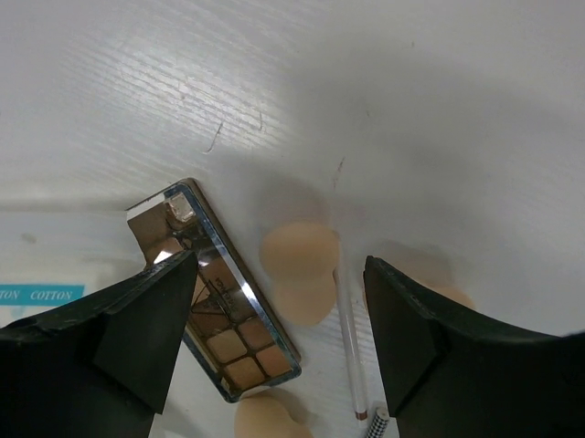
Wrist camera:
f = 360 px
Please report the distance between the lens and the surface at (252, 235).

about 0.197 m

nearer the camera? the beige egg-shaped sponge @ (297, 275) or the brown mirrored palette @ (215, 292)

the beige egg-shaped sponge

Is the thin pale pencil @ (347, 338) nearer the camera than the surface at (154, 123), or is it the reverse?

the surface at (154, 123)

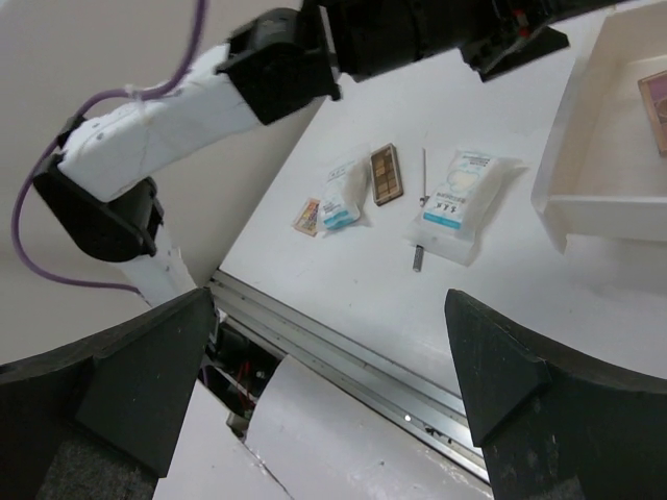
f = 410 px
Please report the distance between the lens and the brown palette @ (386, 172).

about 0.734 m

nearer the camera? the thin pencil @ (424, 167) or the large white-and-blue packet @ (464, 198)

the large white-and-blue packet

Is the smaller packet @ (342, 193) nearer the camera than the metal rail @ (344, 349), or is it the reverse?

the metal rail

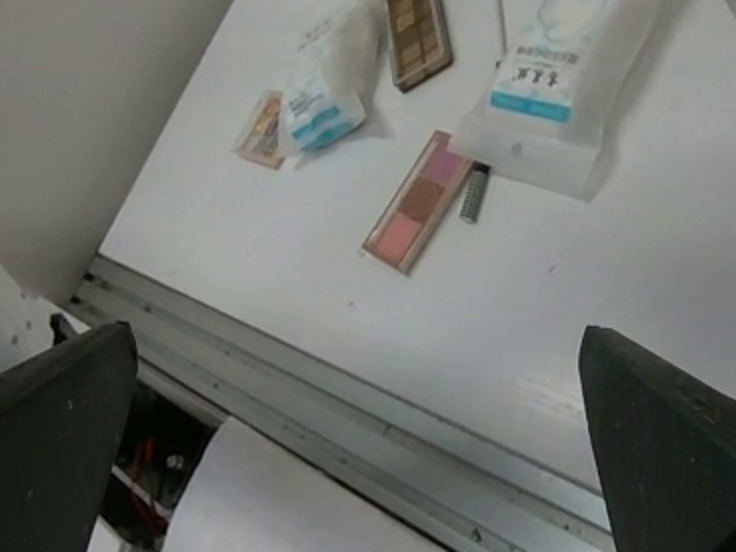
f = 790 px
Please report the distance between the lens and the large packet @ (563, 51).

about 0.486 m

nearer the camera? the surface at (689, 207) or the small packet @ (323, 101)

the surface at (689, 207)

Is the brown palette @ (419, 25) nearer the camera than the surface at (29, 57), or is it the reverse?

the brown palette @ (419, 25)

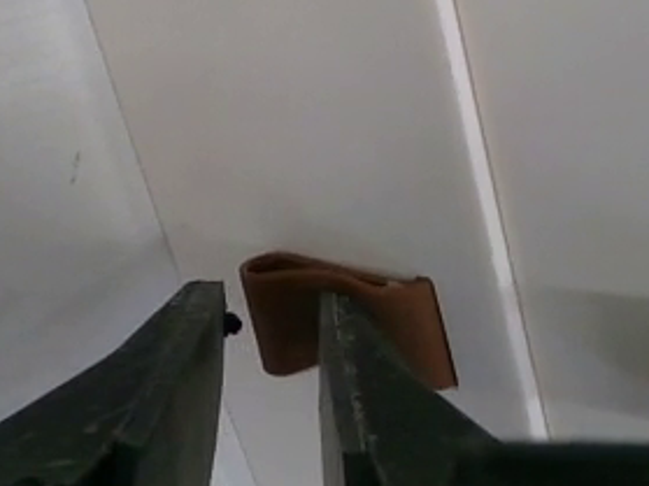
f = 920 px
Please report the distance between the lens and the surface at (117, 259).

about 0.171 m

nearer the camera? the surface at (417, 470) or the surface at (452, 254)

the surface at (417, 470)

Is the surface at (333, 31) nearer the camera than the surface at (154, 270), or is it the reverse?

the surface at (333, 31)

